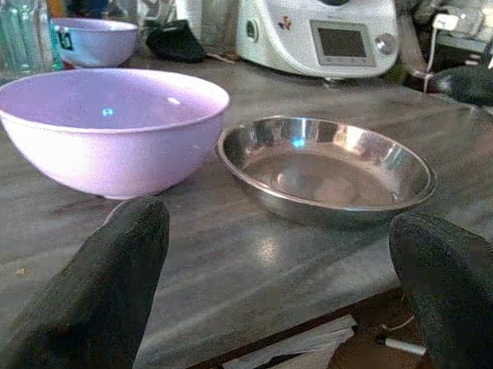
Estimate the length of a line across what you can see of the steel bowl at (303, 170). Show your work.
Physical size ≈ 14.8 cm
Endpoints: (224, 163), (435, 182)
Apparent size = √((435 − 224)² + (182 − 163)²) = 212 px
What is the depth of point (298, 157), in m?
0.298
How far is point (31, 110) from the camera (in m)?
0.219
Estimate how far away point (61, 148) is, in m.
0.182
